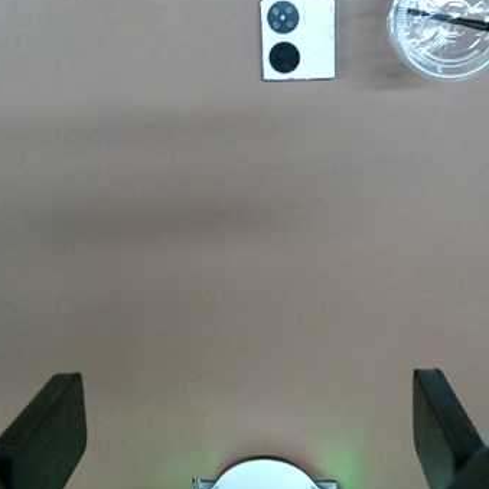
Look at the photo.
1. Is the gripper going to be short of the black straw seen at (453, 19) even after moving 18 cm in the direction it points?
Yep.
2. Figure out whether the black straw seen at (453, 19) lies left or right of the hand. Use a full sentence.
To reach the black straw seen at (453, 19), the hand has to go right.
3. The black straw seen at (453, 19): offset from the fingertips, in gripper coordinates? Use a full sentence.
The TCP reaches the black straw seen at (453, 19) after a tool-frame translation of 14.3 cm to the right, 15.0 cm up and 28.5 cm forward.
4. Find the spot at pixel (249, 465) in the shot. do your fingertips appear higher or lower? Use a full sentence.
The fingertips are higher in the shot.
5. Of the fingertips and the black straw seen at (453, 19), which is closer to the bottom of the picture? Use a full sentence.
The fingertips are closer to the bottom edge than the black straw seen at (453, 19).
